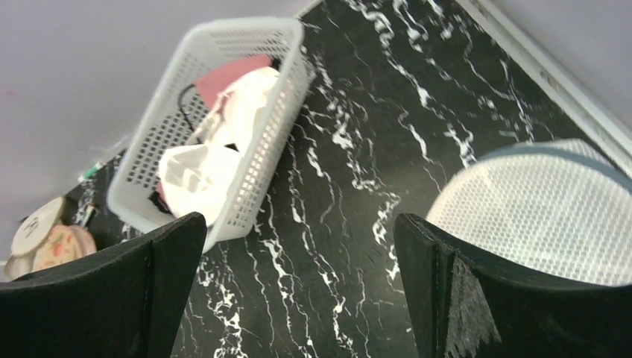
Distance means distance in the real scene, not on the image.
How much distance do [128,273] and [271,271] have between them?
15.14 inches

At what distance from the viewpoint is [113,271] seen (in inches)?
3.15

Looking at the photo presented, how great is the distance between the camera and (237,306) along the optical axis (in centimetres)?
46.3

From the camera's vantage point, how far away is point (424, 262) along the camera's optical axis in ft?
0.367

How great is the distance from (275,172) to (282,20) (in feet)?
0.724

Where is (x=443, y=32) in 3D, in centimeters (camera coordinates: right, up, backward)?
(17.8, 21.1, -45.2)

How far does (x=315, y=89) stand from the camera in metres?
0.526

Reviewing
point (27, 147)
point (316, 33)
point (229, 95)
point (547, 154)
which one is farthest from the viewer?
point (27, 147)

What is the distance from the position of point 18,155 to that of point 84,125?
0.165m

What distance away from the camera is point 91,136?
71.3 centimetres

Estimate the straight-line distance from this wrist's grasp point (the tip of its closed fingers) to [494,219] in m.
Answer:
0.194

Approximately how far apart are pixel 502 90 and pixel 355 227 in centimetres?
24.6

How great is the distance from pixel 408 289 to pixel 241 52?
53.1 centimetres

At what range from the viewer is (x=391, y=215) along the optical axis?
403mm

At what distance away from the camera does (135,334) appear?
89mm

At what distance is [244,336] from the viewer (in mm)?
442

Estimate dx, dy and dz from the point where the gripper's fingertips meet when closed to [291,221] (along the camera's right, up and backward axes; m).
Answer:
(-0.028, -0.040, -0.318)

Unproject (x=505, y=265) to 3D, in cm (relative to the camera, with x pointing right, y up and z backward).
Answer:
(5.0, -2.2, -8.5)

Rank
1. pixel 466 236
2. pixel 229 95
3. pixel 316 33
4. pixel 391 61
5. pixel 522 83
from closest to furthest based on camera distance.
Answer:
pixel 466 236 < pixel 522 83 < pixel 391 61 < pixel 229 95 < pixel 316 33

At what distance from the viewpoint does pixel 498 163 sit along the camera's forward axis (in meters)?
0.267

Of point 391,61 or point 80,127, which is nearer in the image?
point 391,61

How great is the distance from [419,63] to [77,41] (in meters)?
0.568

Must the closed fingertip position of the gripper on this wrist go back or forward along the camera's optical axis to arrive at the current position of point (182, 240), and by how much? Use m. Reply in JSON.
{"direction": "back", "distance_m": 0.028}

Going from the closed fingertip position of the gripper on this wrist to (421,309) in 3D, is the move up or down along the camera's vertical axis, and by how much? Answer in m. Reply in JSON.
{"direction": "down", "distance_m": 0.028}

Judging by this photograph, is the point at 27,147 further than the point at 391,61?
Yes

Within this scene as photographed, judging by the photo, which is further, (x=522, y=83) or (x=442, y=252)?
(x=522, y=83)

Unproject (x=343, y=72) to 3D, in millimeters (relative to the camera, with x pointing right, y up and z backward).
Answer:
(43, 173, -510)
